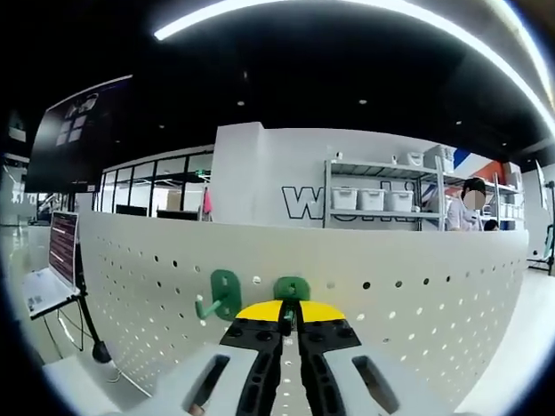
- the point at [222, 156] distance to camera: 9 feet
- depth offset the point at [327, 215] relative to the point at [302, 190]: -2 feet
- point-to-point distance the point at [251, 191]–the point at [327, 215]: 4 feet
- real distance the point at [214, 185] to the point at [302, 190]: 4 feet
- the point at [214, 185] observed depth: 9 feet
